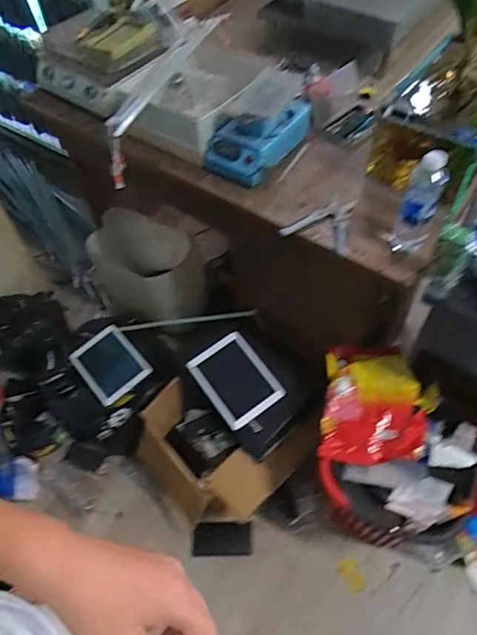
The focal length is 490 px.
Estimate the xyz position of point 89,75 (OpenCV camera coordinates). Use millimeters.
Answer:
(-370, -603, 1211)

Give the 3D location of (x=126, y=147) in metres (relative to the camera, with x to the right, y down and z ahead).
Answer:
(-0.250, -0.379, 1.083)

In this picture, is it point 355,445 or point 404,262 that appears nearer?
point 404,262

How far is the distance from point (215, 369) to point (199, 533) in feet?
1.512

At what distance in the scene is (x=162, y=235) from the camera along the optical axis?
5.013 feet

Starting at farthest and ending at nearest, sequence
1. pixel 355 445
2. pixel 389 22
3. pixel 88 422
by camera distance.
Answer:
1. pixel 389 22
2. pixel 88 422
3. pixel 355 445

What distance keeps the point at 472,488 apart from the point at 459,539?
173 mm

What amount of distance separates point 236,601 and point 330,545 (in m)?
0.285

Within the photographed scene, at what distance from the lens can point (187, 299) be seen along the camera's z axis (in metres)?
1.554

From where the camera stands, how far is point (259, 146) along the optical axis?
1033 mm

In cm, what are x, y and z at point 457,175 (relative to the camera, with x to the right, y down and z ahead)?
(42.7, -27.8, 94.7)

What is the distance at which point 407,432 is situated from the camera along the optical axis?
107.0 centimetres

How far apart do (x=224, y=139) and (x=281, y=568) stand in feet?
3.586

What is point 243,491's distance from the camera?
1.268m

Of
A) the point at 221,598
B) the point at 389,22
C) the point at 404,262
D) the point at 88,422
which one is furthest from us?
the point at 389,22

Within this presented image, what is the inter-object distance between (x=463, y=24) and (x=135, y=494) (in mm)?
1371

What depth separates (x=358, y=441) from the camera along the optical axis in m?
1.089

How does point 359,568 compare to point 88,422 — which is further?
point 88,422

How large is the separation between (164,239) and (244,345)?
0.439 meters

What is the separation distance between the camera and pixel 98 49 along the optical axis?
116.3 centimetres

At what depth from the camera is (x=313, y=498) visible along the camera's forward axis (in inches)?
53.88

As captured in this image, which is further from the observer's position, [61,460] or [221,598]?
[61,460]

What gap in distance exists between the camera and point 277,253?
4.359 ft
